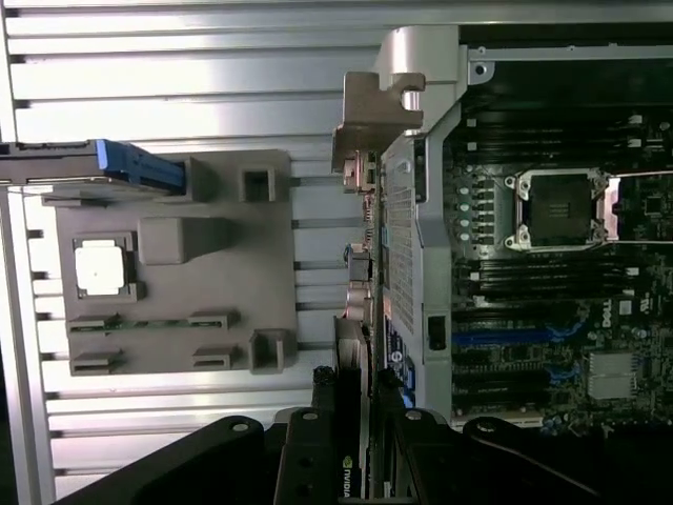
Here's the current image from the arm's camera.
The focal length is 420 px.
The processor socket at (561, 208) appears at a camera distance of 0.38 m.
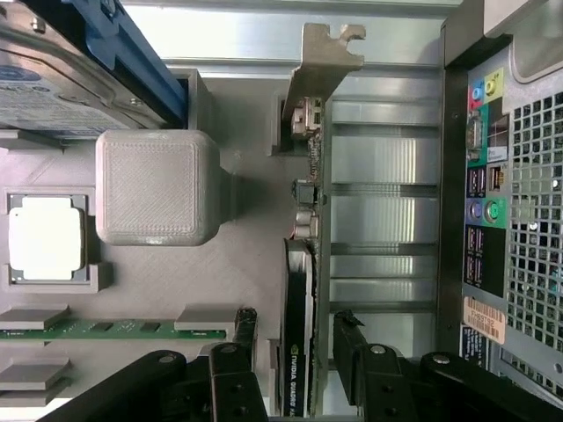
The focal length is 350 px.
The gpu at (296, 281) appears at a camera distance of 0.15 m.
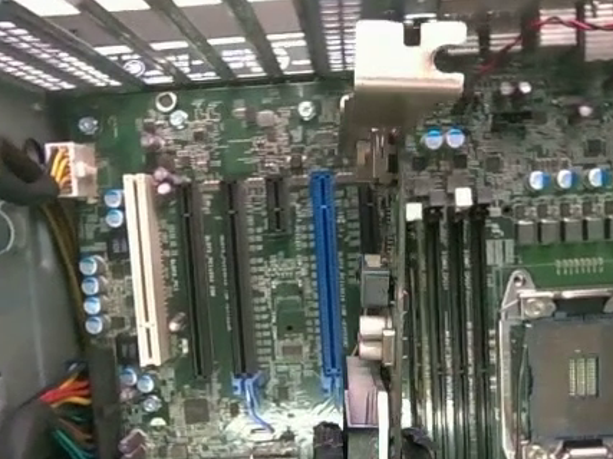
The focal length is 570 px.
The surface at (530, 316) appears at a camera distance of 0.25 m.
